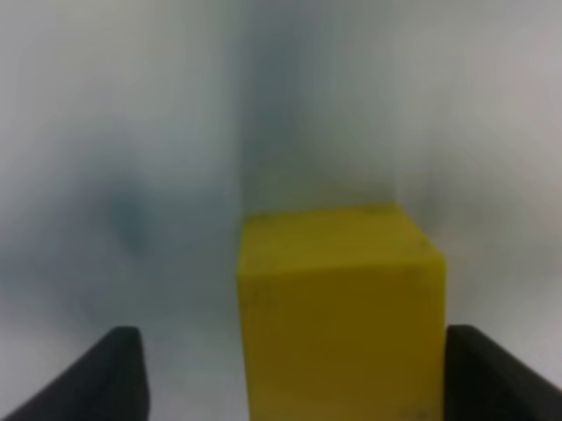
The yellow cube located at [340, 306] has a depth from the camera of 10.7 cm.
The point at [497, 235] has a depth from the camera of 14.4 cm.
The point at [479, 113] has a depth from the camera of 13.5 cm.
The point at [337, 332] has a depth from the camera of 10.8 cm.
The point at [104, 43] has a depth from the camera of 13.0 cm.
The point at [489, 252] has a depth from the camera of 14.5 cm.
